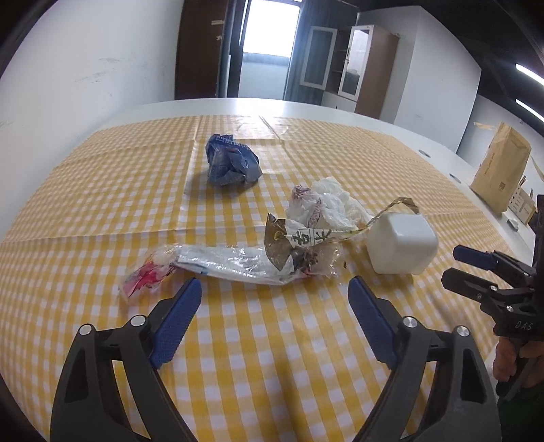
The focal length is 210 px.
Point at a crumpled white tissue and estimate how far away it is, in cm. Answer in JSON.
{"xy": [332, 201], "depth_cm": 19.5}
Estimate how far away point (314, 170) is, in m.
0.36
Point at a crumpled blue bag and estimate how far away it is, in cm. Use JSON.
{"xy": [231, 163], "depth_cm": 24.6}
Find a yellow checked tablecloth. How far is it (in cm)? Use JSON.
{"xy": [102, 211], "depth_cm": 21.2}
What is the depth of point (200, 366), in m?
0.12
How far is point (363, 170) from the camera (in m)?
0.41
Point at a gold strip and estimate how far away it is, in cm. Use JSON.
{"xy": [299, 241], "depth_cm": 16.3}
